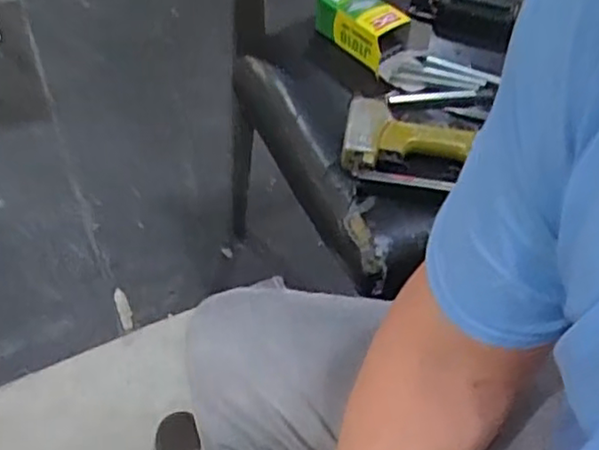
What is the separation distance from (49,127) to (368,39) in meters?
0.930

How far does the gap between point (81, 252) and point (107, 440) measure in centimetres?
40.0

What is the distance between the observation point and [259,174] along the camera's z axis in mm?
1322

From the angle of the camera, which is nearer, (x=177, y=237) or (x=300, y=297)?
(x=300, y=297)

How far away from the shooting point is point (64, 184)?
58.42 inches

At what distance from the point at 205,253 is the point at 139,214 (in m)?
0.176

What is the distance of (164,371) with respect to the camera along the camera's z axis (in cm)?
110.5

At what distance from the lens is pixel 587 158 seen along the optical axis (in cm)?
25.1

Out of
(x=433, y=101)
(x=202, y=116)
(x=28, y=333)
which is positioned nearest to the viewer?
(x=433, y=101)

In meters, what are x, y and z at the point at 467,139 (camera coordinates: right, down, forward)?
(0.194, -0.099, 0.789)

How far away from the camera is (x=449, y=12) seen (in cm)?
92.4

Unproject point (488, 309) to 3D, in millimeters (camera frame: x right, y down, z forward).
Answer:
(101, 45, 361)

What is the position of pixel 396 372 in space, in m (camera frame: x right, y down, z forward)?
(0.062, 0.094, 0.432)

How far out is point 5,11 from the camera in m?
1.741

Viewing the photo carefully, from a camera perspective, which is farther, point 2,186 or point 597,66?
point 2,186

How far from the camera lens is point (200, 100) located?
1612 millimetres

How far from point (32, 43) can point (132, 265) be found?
0.808 meters

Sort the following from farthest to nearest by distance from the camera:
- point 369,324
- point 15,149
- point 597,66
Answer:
point 15,149 > point 369,324 > point 597,66

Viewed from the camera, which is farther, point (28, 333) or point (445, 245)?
point (28, 333)

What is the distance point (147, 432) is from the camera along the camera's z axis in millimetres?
1048

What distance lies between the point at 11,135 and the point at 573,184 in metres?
1.433

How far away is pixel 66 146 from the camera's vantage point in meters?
1.538

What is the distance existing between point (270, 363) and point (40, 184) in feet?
3.486
